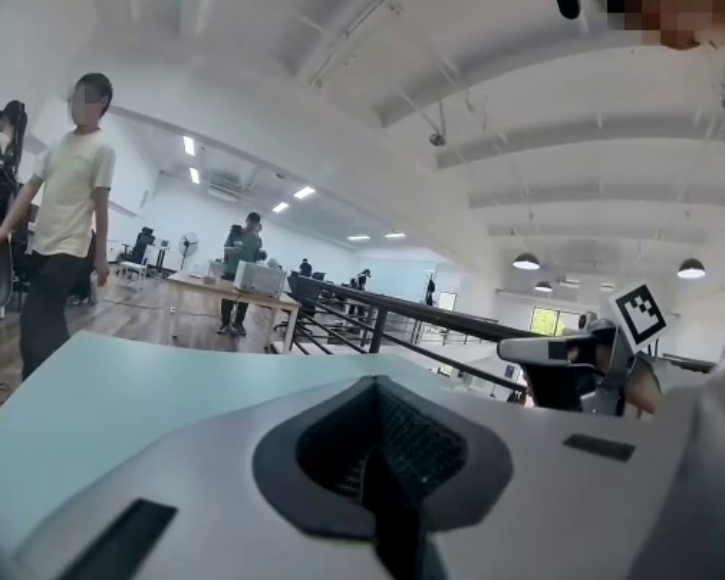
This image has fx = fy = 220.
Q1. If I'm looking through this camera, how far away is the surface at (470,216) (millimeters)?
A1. 4672 millimeters

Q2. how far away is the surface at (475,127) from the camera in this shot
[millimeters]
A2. 2457 millimeters

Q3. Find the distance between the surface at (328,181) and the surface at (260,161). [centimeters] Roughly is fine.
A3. 84 centimeters

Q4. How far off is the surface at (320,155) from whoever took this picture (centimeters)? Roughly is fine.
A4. 237 centimeters

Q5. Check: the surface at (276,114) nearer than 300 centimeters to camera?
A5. Yes

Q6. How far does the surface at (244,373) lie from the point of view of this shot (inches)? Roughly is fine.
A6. 20 inches

